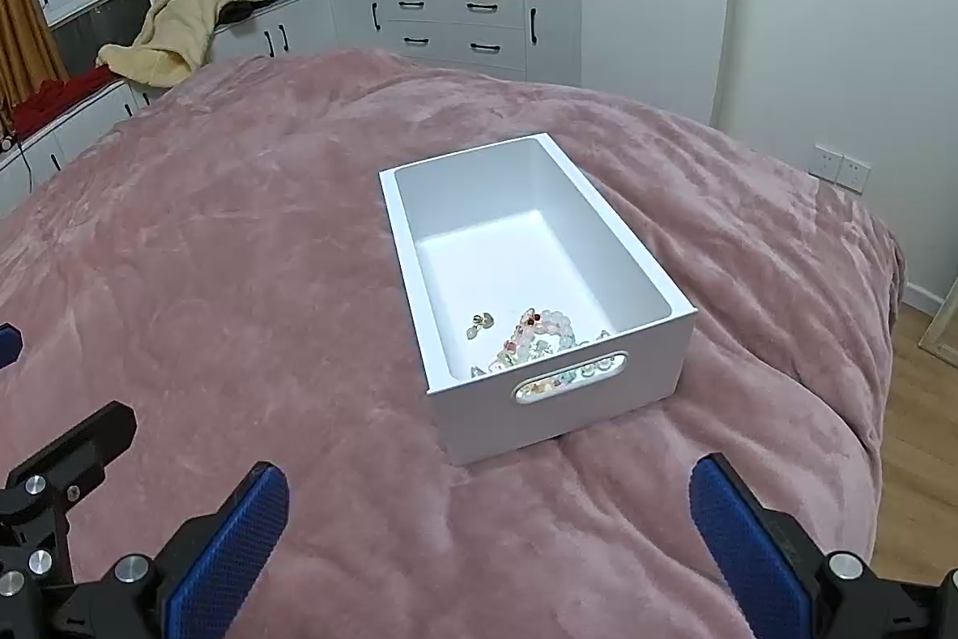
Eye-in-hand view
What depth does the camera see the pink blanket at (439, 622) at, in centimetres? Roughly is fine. Approx. 27 centimetres.
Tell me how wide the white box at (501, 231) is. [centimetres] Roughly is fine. Approx. 18 centimetres.
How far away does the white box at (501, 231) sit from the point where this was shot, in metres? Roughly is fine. Approx. 0.56 metres.
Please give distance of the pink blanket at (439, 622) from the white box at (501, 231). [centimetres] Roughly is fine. Approx. 41 centimetres.
